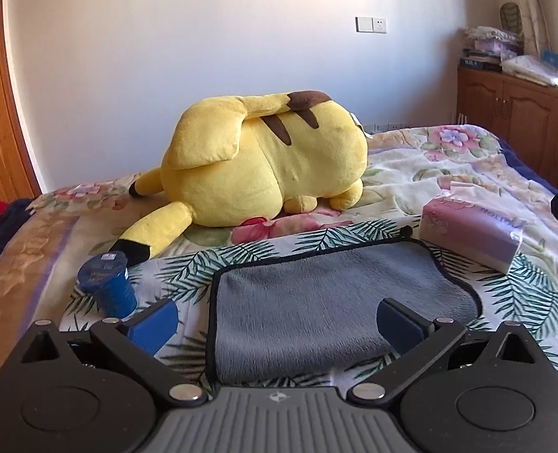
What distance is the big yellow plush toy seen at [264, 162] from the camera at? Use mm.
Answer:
522 millimetres
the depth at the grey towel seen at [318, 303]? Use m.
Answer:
0.338 metres
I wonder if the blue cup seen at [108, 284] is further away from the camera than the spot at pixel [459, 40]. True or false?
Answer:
false
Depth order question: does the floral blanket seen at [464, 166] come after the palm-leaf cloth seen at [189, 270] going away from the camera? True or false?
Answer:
true
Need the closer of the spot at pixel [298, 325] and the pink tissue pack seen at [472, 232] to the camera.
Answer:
the spot at pixel [298, 325]
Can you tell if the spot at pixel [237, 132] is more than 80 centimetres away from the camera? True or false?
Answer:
false
